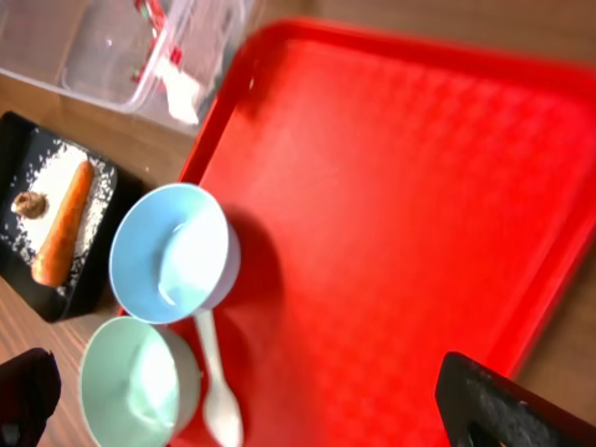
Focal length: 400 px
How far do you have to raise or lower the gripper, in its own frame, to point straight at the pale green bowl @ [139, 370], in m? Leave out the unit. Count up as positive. -0.22
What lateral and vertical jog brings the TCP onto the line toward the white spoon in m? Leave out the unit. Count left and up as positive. (0.02, -0.22)
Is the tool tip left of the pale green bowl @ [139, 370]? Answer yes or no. No.
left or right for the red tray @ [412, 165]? right
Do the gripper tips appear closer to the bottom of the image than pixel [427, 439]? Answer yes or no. No.
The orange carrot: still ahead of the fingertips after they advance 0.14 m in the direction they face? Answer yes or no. Yes.
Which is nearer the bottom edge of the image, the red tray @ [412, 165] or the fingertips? The fingertips.
